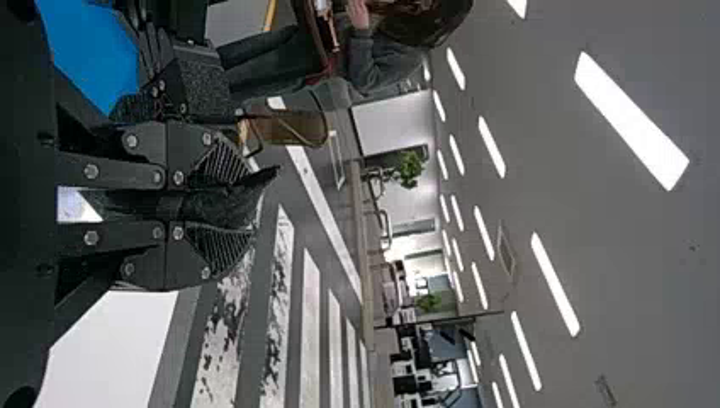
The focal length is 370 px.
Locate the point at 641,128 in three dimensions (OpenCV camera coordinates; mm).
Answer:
(1859, -499, 2468)

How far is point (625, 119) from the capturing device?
8.552 feet

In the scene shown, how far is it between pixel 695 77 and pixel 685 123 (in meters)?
0.258

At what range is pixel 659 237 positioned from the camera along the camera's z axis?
2.498 metres

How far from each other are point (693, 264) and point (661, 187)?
1.658ft

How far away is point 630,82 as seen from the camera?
2510 millimetres

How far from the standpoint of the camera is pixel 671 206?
7.677 feet

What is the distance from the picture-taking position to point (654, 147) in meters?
2.375

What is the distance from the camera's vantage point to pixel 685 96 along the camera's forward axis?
208.4 cm

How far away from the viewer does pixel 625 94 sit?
2570mm

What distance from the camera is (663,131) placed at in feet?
7.476

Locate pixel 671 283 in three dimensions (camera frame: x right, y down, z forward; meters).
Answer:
(2.064, 0.546, 2.467)

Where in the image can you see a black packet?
(213, 204)
